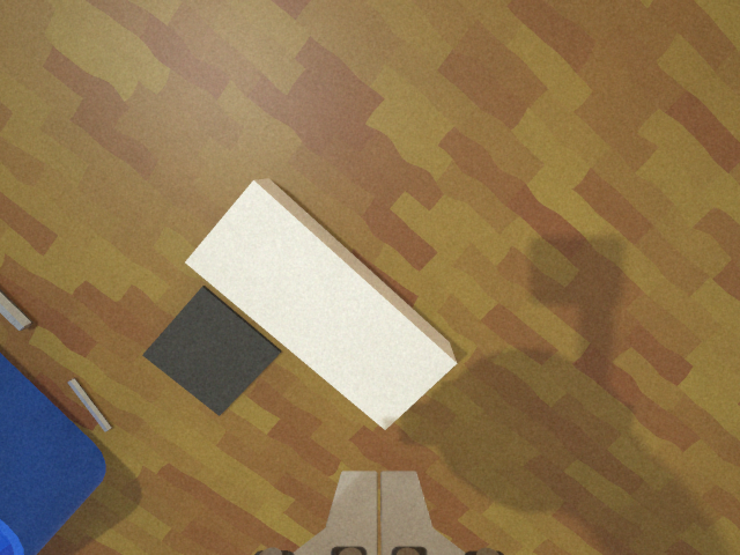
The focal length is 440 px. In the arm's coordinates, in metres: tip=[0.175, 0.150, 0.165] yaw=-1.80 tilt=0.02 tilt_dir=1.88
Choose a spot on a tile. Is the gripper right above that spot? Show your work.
Tile: at (212, 350)
Spot straight below the gripper: (381, 361)
Gap right in the picture ~ -0.080 m
Gap up in the picture ~ -0.005 m (as if seen from straight overhead; perspective puts the point's pixel above the landing spot)
Picture right, in the arm's axes = (cos(yaw), sin(yaw)) = (cos(-1.80), sin(-1.80)) = (-0.227, -0.974)
Picture up, in the arm's axes = (-sin(yaw), cos(yaw)) = (0.974, -0.227)
Move = gap right * picture right + gap up * picture up = -0.080 * (-0.227, -0.974) + (-0.005) * (0.974, -0.227) = (0.013, 0.079) m
New position = tip + move = (0.175, 0.150) + (0.013, 0.079) = (0.188, 0.229) m
Length of the move = sqrt(0.013**2 + 0.079**2) = 0.080 m
Lined up (within 0.02 m)? 0.080 >= 0.02, so no
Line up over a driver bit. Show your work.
Driver bit: at (89, 405)
Spot straight below the gripper: (381, 361)
Gap right in the picture ~ -0.143 m
Gap up in the picture ~ -0.034 m
Picture right, in the arm's axes = (cos(yaw), sin(yaw)) = (cos(-1.80), sin(-1.80)) = (-0.227, -0.974)
Picture up, in the arm's axes = (-sin(yaw), cos(yaw)) = (0.974, -0.227)
Move = gap right * picture right + gap up * picture up = -0.143 * (-0.227, -0.974) + (-0.034) * (0.974, -0.227) = (-0.001, 0.147) m
New position = tip + move = (0.175, 0.150) + (-0.001, 0.147) = (0.174, 0.297) m
Length of the move = sqrt((-0.001)**2 + 0.147**2) = 0.147 m
Lined up to begin with (within 0.02 m)? 0.147 >= 0.02, so no
